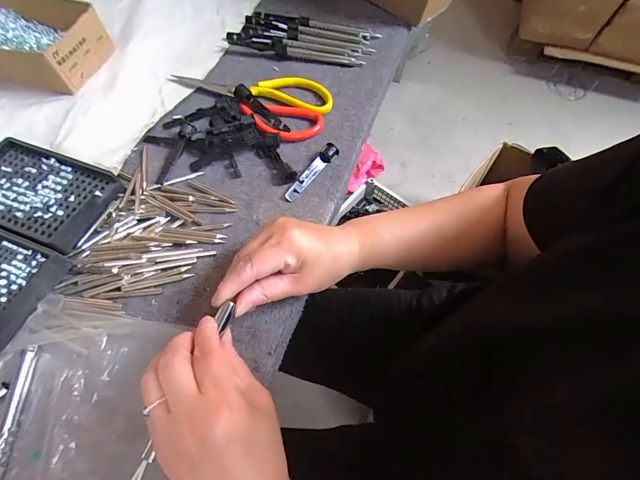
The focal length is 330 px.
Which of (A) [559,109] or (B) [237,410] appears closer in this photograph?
(B) [237,410]

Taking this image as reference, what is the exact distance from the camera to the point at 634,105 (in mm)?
1410

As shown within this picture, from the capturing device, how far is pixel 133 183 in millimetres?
355

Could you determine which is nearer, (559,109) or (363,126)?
(363,126)

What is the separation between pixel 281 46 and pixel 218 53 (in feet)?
0.298

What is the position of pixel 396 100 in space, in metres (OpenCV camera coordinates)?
(0.314, -0.572, 1.341)

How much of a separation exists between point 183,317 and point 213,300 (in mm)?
59

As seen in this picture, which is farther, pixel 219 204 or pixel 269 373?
pixel 219 204

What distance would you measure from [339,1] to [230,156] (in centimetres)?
43.3

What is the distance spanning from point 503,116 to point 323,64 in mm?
1289

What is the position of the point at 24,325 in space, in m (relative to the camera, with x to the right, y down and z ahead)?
(-0.246, 0.071, 0.273)

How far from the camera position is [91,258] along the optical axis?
0.299 m

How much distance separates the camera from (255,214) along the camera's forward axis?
13.60 inches

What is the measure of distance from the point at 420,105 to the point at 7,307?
1440 millimetres

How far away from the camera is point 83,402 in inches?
9.93

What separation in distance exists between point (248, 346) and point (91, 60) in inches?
17.04

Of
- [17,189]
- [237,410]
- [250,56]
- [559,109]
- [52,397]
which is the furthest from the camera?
[559,109]

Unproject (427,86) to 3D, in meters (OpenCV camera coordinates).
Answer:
(0.487, -0.692, 1.480)

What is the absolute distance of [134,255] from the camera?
0.996 feet

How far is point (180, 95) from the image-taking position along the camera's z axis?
425 millimetres

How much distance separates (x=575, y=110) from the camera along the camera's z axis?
56.52 inches

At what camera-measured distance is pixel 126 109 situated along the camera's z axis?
0.408 m

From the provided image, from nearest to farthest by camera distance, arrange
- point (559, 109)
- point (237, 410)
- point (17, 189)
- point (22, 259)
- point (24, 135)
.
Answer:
point (237, 410) < point (22, 259) < point (17, 189) < point (24, 135) < point (559, 109)
